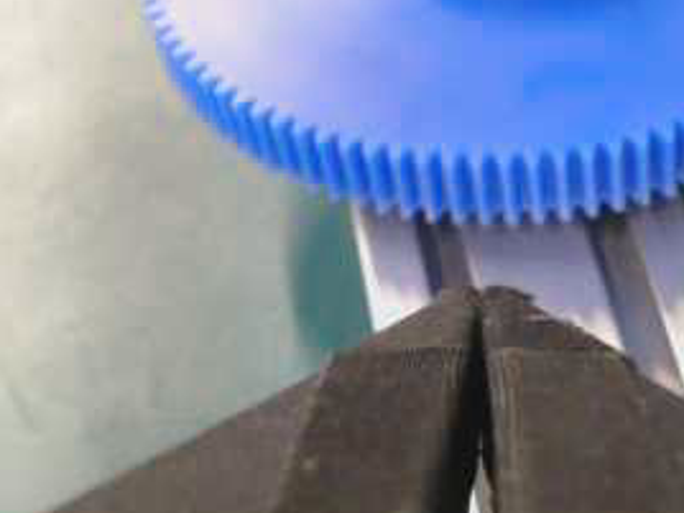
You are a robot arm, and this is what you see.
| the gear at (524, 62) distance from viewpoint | 11.6 in |
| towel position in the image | no towel in this image |
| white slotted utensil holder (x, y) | no white slotted utensil holder in view |
